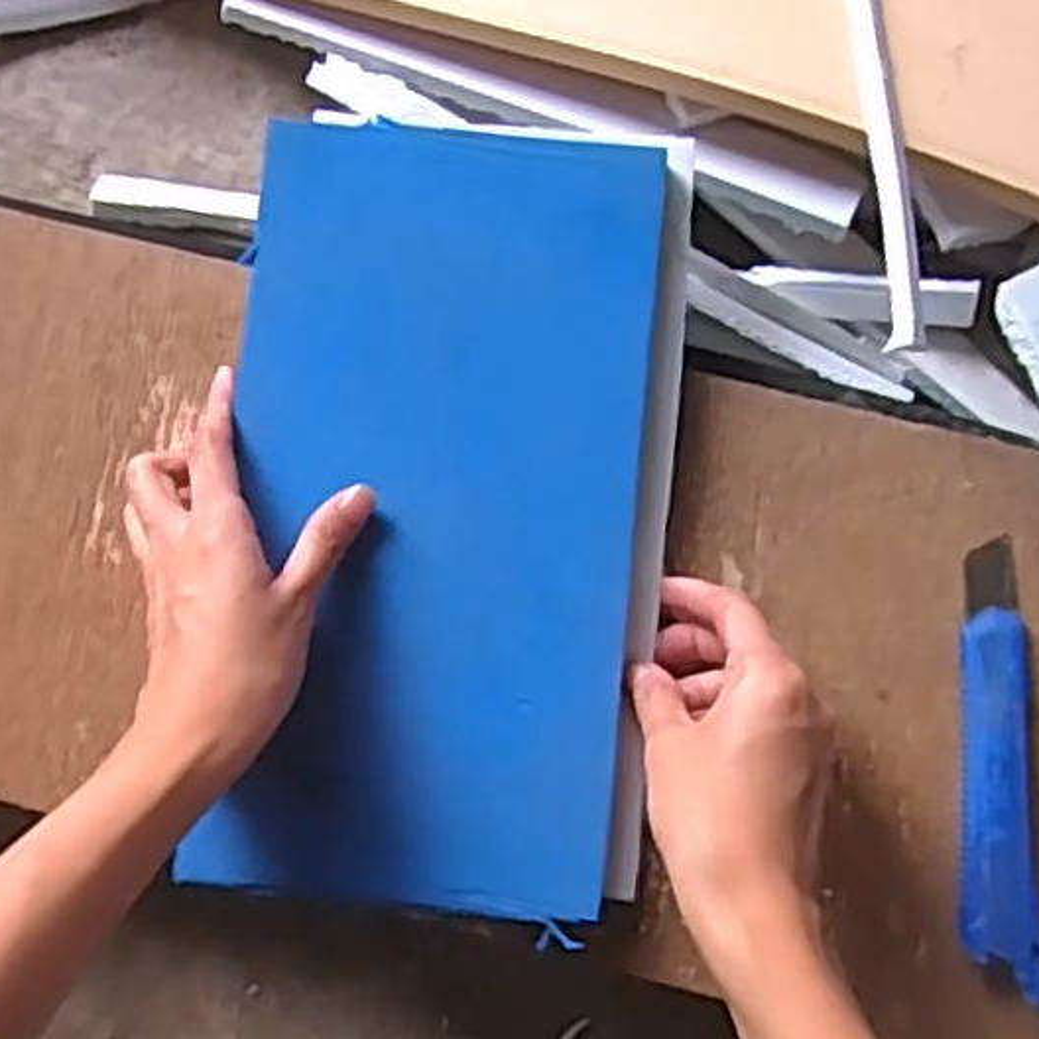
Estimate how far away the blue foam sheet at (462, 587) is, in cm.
46.3
